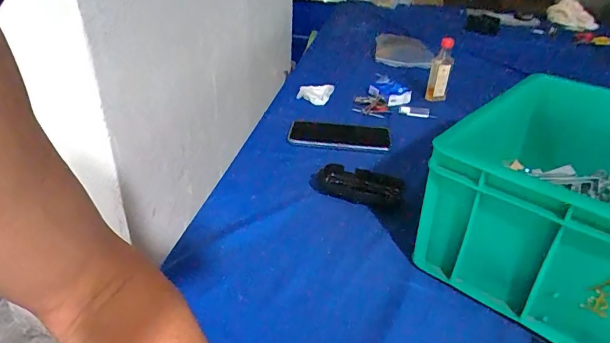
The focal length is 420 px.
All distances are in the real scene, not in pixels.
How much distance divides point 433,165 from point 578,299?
16.2cm

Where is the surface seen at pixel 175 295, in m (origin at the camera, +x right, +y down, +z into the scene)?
(-0.100, 0.096, 0.326)

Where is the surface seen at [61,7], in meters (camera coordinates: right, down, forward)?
(-0.357, -0.240, 0.617)

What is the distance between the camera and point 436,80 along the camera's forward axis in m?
0.880

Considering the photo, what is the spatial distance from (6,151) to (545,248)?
39.3 centimetres

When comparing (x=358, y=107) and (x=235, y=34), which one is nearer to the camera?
(x=358, y=107)

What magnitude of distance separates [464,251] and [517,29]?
1.333m

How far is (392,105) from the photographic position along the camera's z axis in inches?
32.01

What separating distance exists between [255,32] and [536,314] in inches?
39.58

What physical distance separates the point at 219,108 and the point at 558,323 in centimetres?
108.7

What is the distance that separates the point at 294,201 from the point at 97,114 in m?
0.393

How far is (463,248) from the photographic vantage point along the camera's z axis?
410mm

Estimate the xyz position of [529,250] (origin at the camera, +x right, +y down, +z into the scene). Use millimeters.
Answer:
(196, 69, 367)

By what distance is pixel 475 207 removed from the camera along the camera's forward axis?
0.376 meters

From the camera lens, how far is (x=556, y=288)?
0.362 meters

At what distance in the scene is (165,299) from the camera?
0.314m

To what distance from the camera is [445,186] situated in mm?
388

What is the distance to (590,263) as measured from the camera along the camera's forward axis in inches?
12.99

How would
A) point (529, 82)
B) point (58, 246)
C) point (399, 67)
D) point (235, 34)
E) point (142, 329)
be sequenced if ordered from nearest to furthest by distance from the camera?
point (58, 246) → point (142, 329) → point (529, 82) → point (399, 67) → point (235, 34)

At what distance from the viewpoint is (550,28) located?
1.446m

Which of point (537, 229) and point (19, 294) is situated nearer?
point (19, 294)

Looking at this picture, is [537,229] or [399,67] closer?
[537,229]

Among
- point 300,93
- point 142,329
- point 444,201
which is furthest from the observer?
point 300,93
